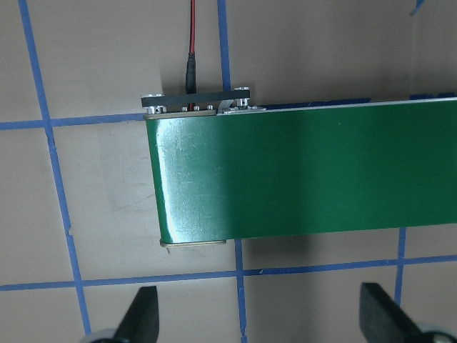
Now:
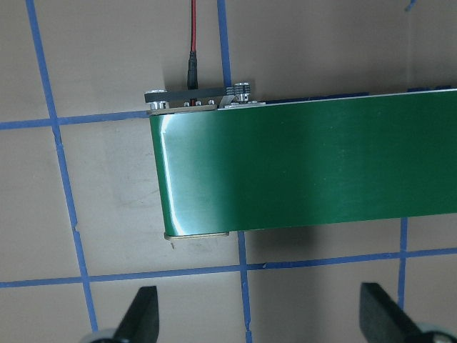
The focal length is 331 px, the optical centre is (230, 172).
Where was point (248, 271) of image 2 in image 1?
[244, 277]
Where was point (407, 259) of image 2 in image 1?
[405, 265]
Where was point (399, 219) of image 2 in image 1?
[397, 228]
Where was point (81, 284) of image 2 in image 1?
[74, 288]
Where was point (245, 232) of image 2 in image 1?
[243, 240]
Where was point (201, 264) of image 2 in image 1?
[196, 269]
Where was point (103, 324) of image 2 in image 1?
[96, 327]
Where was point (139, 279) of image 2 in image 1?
[134, 283]
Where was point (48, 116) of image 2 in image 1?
[40, 118]
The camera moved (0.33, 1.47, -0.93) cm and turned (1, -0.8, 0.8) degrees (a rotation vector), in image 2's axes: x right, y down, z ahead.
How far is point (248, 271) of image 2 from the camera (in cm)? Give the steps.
Same point in image 1: (244, 277)
Lens distortion: small
Corrected for the turn = (244, 277) rotated by (-1, 0.8, -0.8) degrees = (250, 283)
Disparity in y = 283 − 271 = 12 px
Pixels from centre = 283 − 172 = 111 px
Depth = (focal length × move down − pixels from centre × move ahead) ÷ disparity = (331 × 1.47 − 111 × (-0.93)) ÷ 12 = (486.57 − (-103.23)) ÷ 12 = 589.8 ÷ 12 = 49.1 cm
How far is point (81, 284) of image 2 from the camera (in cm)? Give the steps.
Same point in image 1: (74, 288)
Lens distortion: small
Corrected for the turn = (74, 288) rotated by (-1, 0.8, -0.8) degrees = (80, 296)
Disparity in y = 296 − 284 = 12 px
Pixels from centre = 296 − 172 = 124 px
Depth = (focal length × move down − pixels from centre × move ahead) ÷ disparity = (331 × 1.47 − 124 × (-0.93)) ÷ 12 = (486.57 − (-115.32)) ÷ 12 = 601.89 ÷ 12 = 50.2 cm
